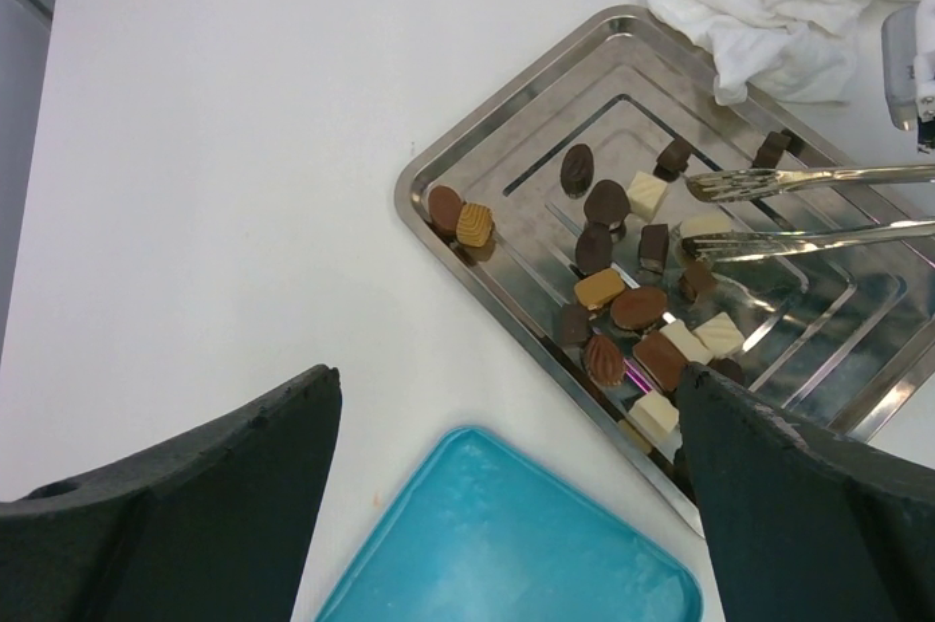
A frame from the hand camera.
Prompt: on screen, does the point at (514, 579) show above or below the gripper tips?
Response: below

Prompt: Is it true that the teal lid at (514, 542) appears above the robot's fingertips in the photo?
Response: no

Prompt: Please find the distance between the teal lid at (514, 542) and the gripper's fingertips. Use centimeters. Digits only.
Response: 24.1

